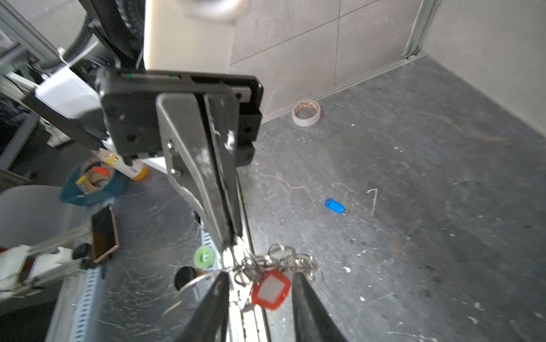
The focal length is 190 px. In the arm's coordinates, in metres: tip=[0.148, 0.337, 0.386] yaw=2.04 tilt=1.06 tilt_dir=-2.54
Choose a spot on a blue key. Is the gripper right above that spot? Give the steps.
Blue key: pixel (335, 206)
Going straight down, the gripper lands at: (260, 281)
Offset right in the image ≈ 0.103 m
Offset up in the image ≈ 0.180 m
Image right, in the arm's axes = (cos(yaw), sin(yaw)) = (cos(2.04), sin(2.04)) = (-0.452, 0.892)
Image up, in the arm's axes = (-sin(yaw), cos(yaw)) = (-0.892, -0.452)
Move = offset right × image right + offset up × image up = 0.103 × (-0.452, 0.892) + 0.180 × (-0.892, -0.452) = (-0.207, 0.011) m
Target = tip + move = (0.148, 0.337) + (-0.207, 0.011) = (-0.059, 0.348) m
Distance to move = √((-0.207)² + 0.011²) = 0.207 m
Lined up (within 0.02 m)? 0.207 ≥ 0.02, so no
